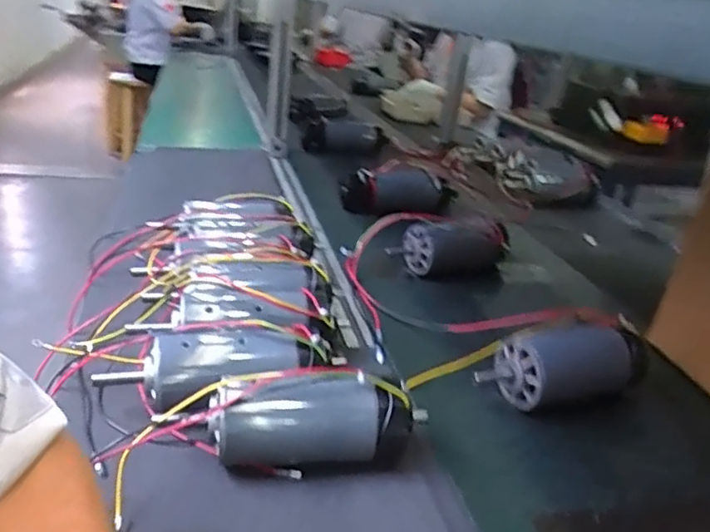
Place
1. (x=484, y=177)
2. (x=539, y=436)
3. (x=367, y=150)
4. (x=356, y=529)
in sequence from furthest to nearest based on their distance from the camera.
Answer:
1. (x=367, y=150)
2. (x=484, y=177)
3. (x=539, y=436)
4. (x=356, y=529)

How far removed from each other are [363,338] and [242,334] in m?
0.204

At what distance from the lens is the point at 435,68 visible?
2.697 metres

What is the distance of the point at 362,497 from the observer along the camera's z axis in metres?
0.514

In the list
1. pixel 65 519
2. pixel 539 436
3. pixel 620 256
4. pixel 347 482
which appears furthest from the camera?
pixel 620 256

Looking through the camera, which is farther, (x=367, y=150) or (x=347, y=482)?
(x=367, y=150)

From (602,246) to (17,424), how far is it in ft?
3.534

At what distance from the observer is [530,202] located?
1.380m

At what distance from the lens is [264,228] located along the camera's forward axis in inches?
34.57

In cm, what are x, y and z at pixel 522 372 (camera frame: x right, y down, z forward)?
(17.8, 11.4, 64.6)

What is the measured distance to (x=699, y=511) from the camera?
0.538m

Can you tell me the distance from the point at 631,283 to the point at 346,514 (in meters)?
0.882

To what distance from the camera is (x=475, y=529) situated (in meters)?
0.493

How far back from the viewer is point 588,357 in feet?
2.264

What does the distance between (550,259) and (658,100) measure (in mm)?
699

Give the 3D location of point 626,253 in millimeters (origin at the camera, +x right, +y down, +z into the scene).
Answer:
(521, -23, 1164)

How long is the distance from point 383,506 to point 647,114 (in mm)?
1408

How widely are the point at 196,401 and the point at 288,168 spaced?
3.207ft

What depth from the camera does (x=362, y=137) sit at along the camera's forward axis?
173.7 cm

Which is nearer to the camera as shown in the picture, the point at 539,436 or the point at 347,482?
the point at 347,482

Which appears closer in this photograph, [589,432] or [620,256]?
[589,432]

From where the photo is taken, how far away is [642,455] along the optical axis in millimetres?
605

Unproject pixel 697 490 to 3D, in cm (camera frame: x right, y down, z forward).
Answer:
(31.7, 20.7, 56.1)
